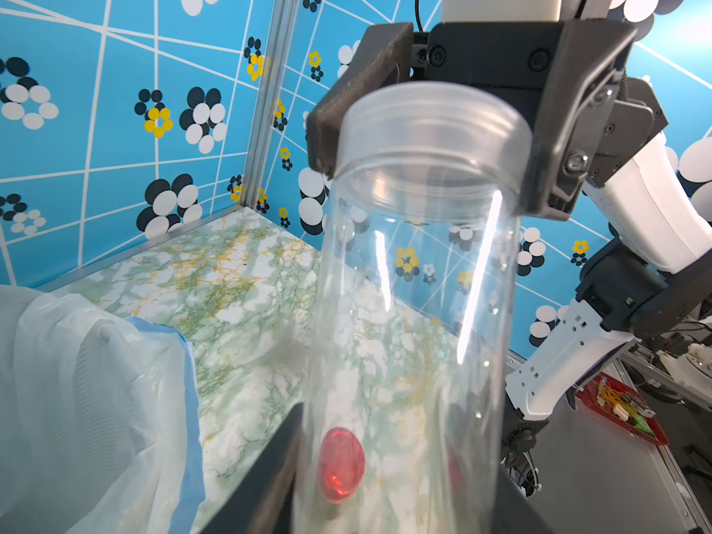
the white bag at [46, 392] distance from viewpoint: 224 mm
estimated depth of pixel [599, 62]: 79 mm
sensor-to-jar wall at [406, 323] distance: 64 mm
